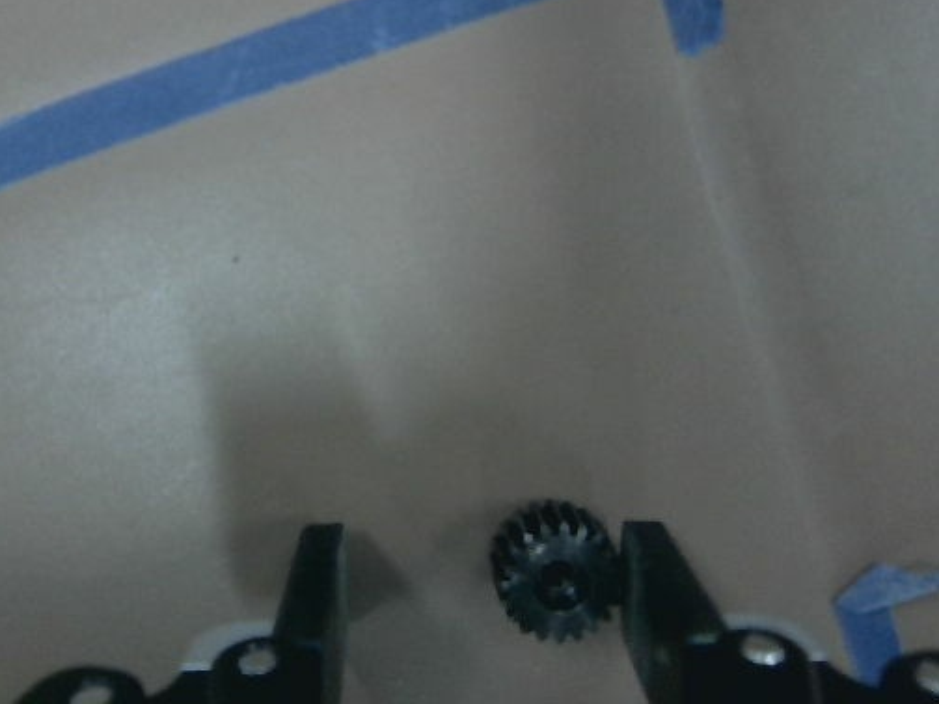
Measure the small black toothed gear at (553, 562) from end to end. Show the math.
Actual span ≈ 2.4 cm
Edge pixels: (541, 501), (569, 638)
Span in the image = sqrt((569 - 541)^2 + (638 - 501)^2) = 140 px
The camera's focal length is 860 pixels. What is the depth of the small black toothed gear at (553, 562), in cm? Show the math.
Depth = focal length * actual span / span in the image = 860 * 2.4 / 140 = 14.7 cm
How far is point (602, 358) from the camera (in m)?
0.15
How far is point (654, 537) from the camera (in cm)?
14.8
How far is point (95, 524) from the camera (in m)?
0.15
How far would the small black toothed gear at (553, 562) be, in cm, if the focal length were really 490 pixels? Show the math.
Depth = focal length * actual span / span in the image = 490 * 2.4 / 140 = 8.4 cm
